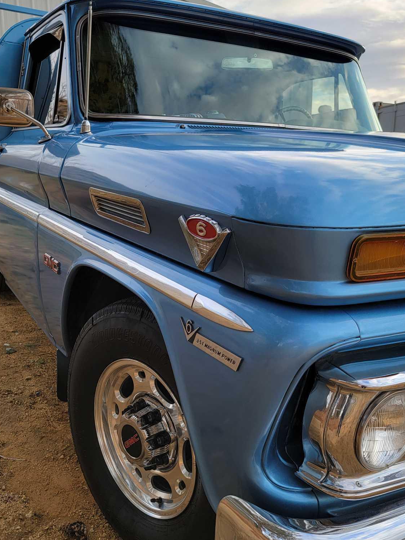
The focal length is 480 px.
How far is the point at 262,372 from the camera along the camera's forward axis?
3.45ft

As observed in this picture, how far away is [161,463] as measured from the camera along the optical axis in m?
1.63

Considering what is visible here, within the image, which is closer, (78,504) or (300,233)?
(300,233)

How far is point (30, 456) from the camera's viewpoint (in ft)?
7.75

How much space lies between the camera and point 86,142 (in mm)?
1913

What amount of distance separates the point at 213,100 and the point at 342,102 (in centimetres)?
88

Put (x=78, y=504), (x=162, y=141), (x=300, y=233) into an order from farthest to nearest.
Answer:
1. (x=78, y=504)
2. (x=162, y=141)
3. (x=300, y=233)

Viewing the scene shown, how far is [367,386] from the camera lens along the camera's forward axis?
1.01 m

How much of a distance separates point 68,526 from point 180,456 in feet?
2.38

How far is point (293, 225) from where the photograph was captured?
1036 mm

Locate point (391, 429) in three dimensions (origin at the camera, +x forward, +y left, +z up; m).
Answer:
(1.09, -0.43, -0.36)

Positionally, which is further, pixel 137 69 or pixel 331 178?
pixel 137 69

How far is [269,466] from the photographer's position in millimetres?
1109

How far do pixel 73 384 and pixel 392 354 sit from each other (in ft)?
4.03

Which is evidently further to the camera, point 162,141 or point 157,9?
point 157,9

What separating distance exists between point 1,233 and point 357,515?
272 cm

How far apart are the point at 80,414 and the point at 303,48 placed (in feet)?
7.11

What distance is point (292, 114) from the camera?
2484mm

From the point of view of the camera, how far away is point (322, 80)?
8.83 feet

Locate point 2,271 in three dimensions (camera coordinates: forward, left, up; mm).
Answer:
(3449, 1449, -13)

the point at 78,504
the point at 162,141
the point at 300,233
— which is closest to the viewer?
the point at 300,233

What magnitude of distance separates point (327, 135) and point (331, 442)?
3.93 ft

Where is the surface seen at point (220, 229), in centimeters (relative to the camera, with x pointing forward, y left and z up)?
(118, -4, 10)
